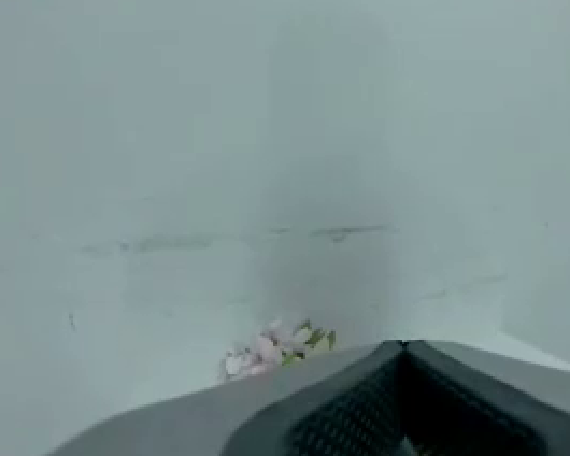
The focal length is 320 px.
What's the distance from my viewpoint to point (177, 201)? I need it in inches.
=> 21.1 inches
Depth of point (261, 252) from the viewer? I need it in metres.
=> 0.565 metres
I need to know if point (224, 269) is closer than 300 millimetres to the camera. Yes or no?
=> No
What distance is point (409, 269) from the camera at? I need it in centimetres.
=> 61.2 centimetres
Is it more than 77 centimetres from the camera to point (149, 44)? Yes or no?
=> No
